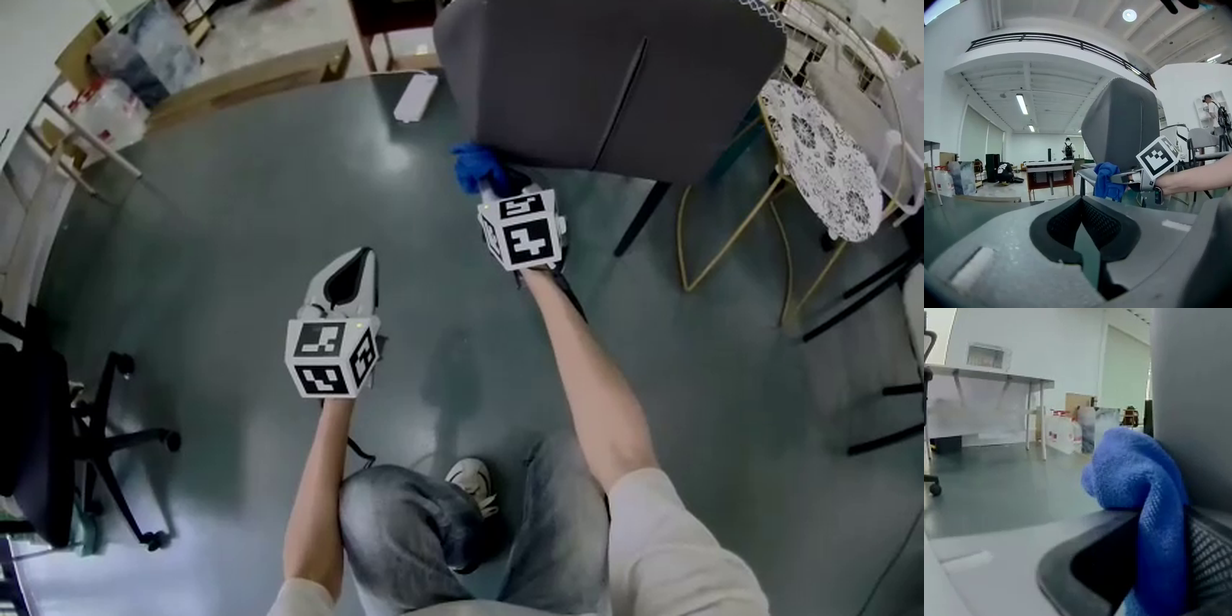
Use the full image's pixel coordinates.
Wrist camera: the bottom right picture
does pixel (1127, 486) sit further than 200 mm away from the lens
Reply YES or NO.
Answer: NO.
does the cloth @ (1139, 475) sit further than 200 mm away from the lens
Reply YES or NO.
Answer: NO.
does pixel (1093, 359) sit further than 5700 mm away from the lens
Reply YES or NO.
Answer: NO.
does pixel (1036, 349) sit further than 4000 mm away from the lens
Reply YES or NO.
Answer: NO.
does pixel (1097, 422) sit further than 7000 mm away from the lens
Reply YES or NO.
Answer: NO.
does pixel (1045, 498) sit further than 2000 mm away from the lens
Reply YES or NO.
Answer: NO.
